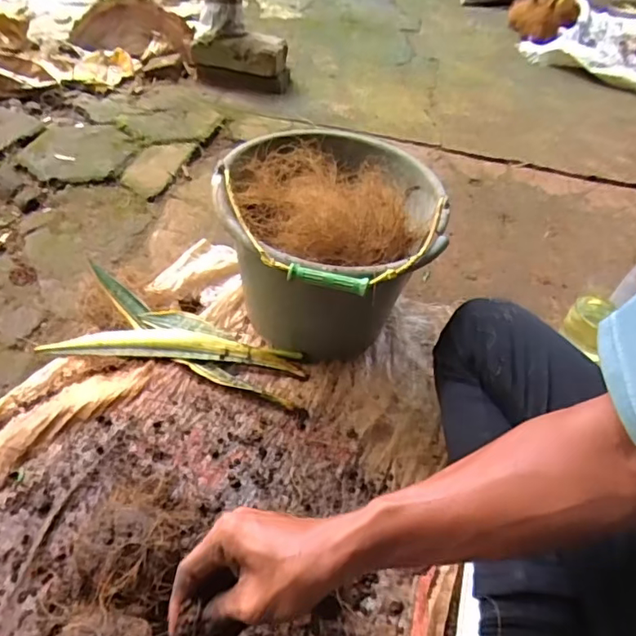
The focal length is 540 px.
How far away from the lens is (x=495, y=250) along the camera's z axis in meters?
0.92

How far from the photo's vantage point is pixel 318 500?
572 millimetres

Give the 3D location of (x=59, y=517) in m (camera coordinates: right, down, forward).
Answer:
(-0.250, 0.192, 0.532)

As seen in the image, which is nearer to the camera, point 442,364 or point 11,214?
point 442,364

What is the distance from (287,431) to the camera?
623 millimetres

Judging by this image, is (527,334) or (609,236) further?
(609,236)

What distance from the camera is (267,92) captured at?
130.2 cm

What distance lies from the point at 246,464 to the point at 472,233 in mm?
580

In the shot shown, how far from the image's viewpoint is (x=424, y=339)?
745mm

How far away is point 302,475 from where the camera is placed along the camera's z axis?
1.928 feet

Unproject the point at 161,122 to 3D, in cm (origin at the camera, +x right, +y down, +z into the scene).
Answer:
(-32.2, -40.4, 109.3)

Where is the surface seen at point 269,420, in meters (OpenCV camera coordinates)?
(-0.056, 0.117, 0.628)

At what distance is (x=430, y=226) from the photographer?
59.4cm

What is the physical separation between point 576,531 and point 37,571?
1.484ft

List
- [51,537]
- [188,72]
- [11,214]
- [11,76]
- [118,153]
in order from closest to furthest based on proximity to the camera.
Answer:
[51,537] → [11,214] → [118,153] → [11,76] → [188,72]

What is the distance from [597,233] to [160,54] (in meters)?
1.11

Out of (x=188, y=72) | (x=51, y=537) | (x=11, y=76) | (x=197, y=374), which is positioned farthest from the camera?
(x=188, y=72)

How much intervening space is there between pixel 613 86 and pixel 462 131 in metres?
0.76

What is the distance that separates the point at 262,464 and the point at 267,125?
830mm

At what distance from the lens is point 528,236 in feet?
3.15

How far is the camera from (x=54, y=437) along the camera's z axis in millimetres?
587

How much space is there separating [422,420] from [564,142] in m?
0.92

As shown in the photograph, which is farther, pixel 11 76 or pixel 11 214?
pixel 11 76
